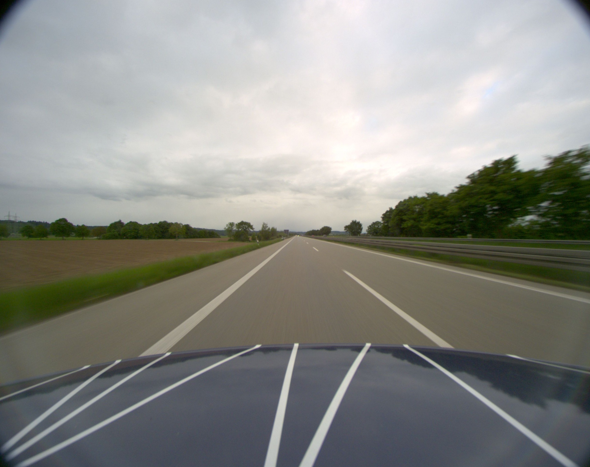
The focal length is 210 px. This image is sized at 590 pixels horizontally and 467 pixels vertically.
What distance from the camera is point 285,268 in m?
10.8

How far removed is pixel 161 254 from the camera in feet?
136

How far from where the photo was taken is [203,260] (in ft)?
39.8

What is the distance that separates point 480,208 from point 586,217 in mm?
8996

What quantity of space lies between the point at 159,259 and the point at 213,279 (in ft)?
104

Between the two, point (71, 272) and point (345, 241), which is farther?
point (345, 241)

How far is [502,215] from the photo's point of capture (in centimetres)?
3009

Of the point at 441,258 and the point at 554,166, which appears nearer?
the point at 441,258

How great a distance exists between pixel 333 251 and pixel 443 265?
10.7 meters

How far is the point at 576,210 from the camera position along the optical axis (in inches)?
802

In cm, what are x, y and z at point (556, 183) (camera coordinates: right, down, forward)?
(2614, -496, 2114)

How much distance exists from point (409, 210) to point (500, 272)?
4791 cm

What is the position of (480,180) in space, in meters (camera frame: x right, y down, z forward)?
(26.55, -7.61, 30.36)

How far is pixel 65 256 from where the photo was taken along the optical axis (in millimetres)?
39188

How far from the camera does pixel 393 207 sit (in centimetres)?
6626

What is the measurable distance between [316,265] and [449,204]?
40252 millimetres

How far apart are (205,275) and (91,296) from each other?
4.18 meters

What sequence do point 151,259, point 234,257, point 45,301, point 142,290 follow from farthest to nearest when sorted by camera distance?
point 151,259
point 234,257
point 142,290
point 45,301

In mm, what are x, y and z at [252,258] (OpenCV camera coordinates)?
(-3215, 1896, 16363)

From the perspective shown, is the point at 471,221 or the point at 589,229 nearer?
the point at 589,229

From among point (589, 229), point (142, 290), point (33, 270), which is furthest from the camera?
point (33, 270)

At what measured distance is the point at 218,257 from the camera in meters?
14.3

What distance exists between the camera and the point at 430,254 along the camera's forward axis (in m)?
12.0
